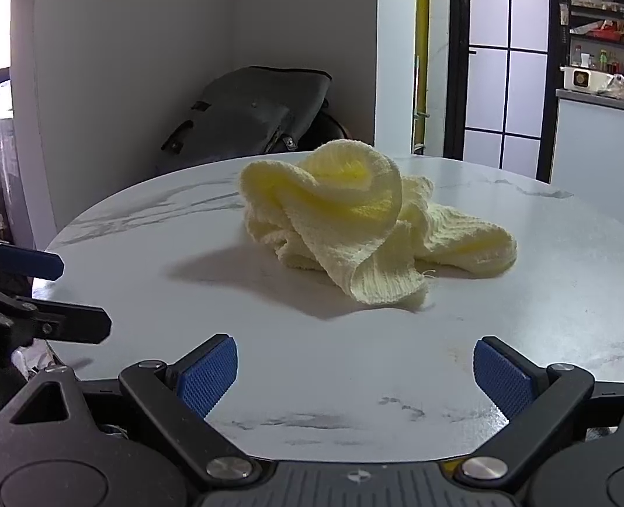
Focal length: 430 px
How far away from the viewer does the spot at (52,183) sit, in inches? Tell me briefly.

Seen from the camera, the spot at (52,183) lies at a depth of 33.5 in.

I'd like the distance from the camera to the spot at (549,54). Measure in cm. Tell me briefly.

In this image, the depth of the spot at (549,54) is roughly 205.2 cm.

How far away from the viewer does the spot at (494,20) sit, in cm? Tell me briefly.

The z-distance from the camera to the spot at (494,20) is 216.7 cm.

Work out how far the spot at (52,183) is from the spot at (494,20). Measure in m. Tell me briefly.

The real-world distance between the spot at (52,183) and the spot at (494,20) is approximately 2.460 m.

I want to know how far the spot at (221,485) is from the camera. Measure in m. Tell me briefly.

From where the picture was taken, the spot at (221,485) is about 0.055 m away.

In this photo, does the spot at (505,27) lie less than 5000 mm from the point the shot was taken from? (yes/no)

yes

